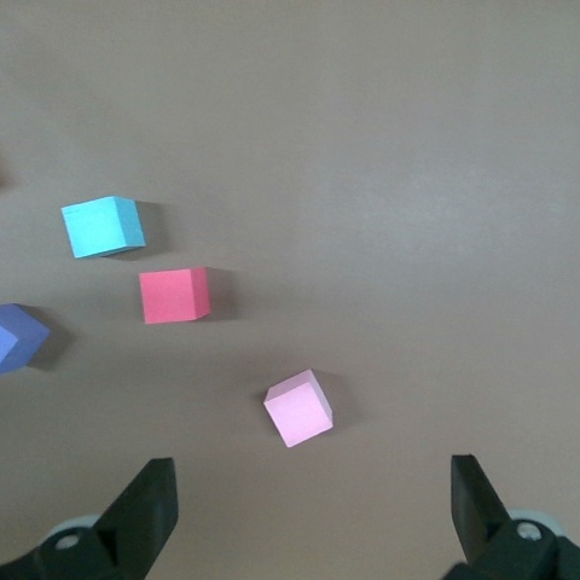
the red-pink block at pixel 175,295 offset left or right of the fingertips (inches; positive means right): -7
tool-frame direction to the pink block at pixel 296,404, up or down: down
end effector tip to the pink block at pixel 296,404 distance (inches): 15
